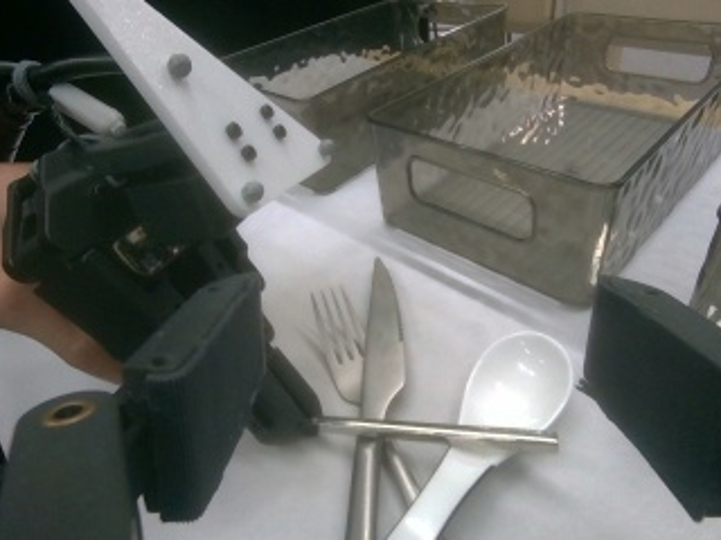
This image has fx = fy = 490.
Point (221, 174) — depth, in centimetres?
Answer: about 13.3 centimetres
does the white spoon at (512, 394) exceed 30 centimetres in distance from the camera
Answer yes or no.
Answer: no
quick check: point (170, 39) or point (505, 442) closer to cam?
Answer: point (170, 39)
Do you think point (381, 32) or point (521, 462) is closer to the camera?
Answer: point (521, 462)
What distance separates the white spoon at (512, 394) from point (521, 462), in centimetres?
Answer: about 3.3 centimetres
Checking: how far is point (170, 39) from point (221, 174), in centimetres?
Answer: about 4.1 centimetres
